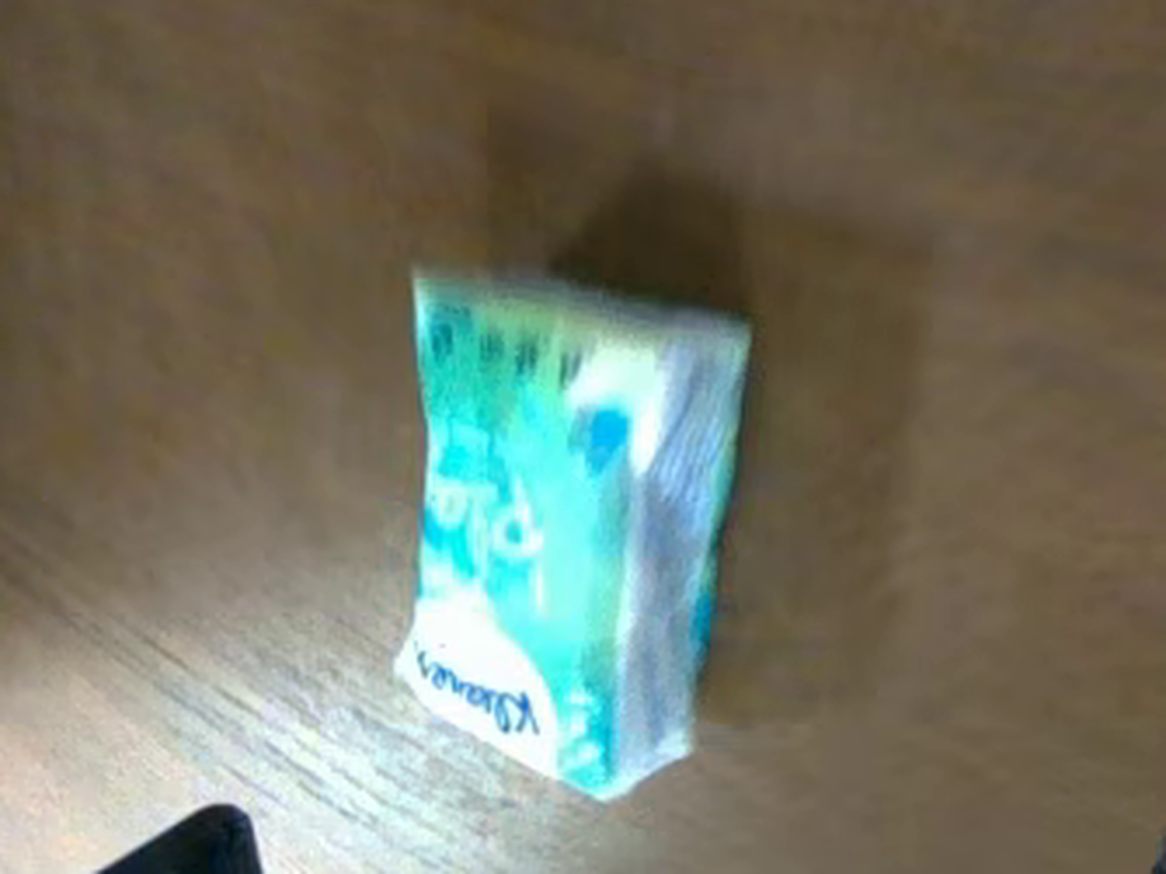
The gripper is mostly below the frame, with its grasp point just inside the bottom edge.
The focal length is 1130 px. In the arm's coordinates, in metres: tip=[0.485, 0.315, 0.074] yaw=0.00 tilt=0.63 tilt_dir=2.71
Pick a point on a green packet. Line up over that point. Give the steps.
Green packet: pixel (583, 384)
Where the gripper would land: (1012, 618)
Error right in the picture ≈ -0.051 m
Error up in the picture ≈ 0.033 m
Picture right, in the arm's axes = (cos(yaw), sin(yaw)) = (cos(0.00), sin(0.00)) = (1.000, 0.000)
Picture up, in the arm's axes = (-sin(yaw), cos(yaw)) = (0.000, 1.000)
Move = error right * picture right + error up * picture up = -0.051 * (1.000, 0.000) + 0.033 * (0.000, 1.000) = (-0.051, 0.033) m
Target = tip + move = (0.485, 0.315) + (-0.051, 0.033) = (0.434, 0.348) m
Length of the move = sqrt((-0.051)^2 + 0.033^2) = 0.061 m
Lined up to begin with (within 0.02 m)? 0.061 >= 0.02, so no
